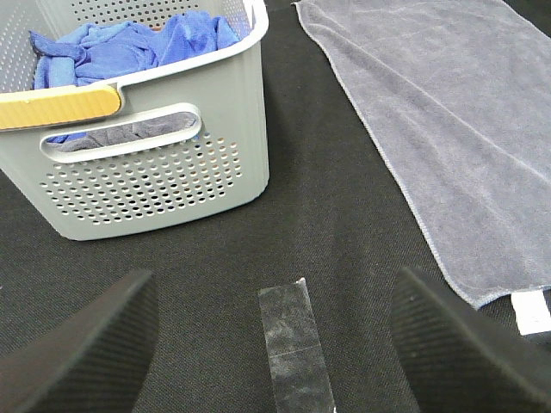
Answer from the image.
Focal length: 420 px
[INFO] the white care label side relative to gripper (left/right): right
[INFO] the grey holey plastic basket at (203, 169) horizontal side vs hand: left
[INFO] the white care label along-axis offset from fingertips: 201 mm
[INFO] the white care label up/down from approach axis (gripper frame): down 149 mm
[INFO] jaw tips to the grey holey plastic basket forward along the gripper's pointing direction: 272 mm
